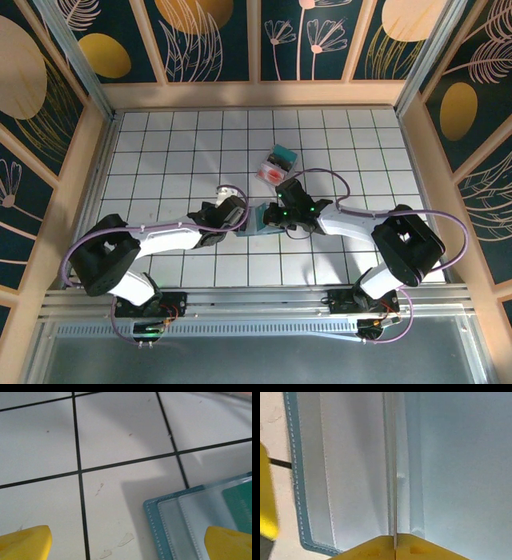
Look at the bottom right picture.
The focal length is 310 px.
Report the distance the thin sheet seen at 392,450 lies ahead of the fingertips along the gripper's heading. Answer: 42 millimeters
